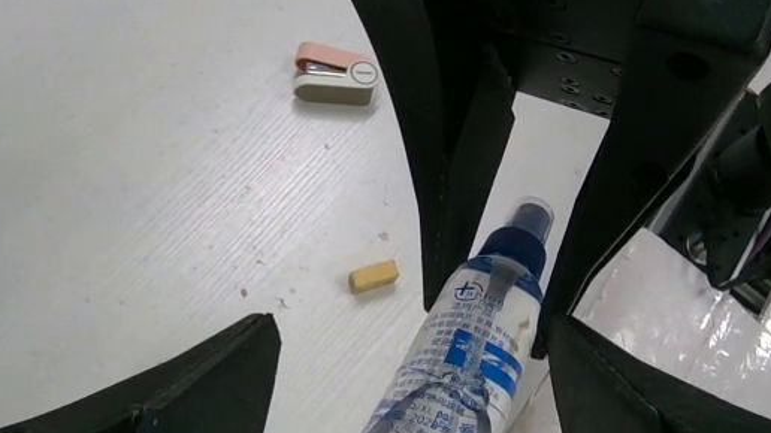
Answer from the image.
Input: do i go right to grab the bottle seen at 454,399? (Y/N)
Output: Y
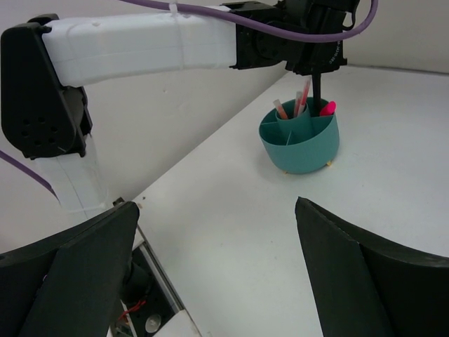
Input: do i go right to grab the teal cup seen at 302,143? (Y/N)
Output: Y
